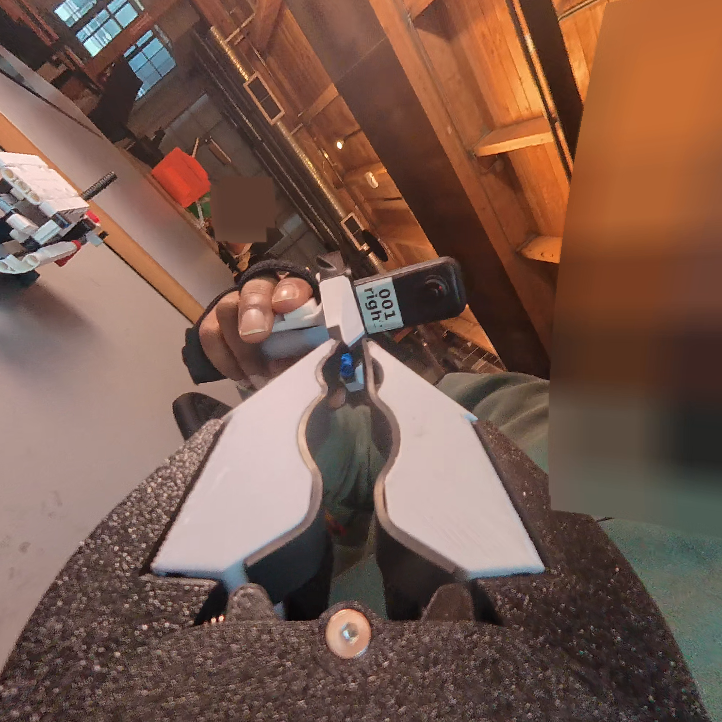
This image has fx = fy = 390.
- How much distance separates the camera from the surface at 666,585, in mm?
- Approximately 200 mm.
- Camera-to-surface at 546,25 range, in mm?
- Approximately 2482 mm.
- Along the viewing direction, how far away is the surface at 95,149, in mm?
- Approximately 977 mm.
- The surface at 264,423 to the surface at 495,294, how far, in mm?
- Approximately 5179 mm.
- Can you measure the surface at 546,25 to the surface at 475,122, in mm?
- Approximately 1607 mm.
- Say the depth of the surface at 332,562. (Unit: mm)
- Approximately 334 mm.
